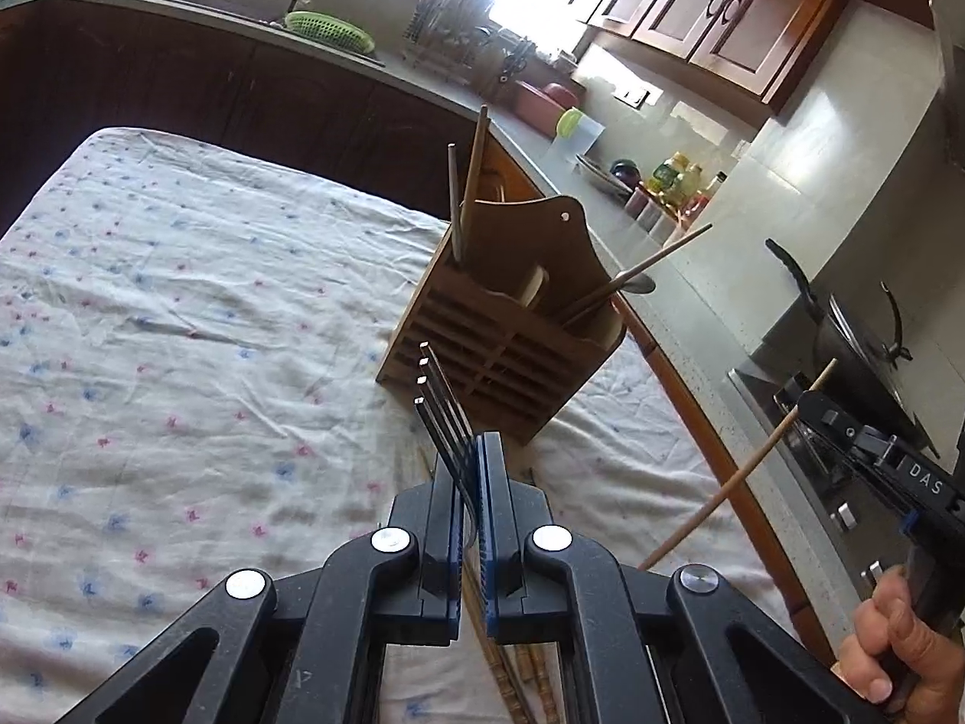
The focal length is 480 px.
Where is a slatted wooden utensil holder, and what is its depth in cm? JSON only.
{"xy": [515, 367], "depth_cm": 38.0}
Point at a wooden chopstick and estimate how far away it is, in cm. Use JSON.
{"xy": [578, 308], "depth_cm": 38.9}
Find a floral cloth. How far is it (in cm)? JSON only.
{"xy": [145, 405], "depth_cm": 26.2}
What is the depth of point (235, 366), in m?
0.328
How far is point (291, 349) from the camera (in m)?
0.371
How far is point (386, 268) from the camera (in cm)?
53.7
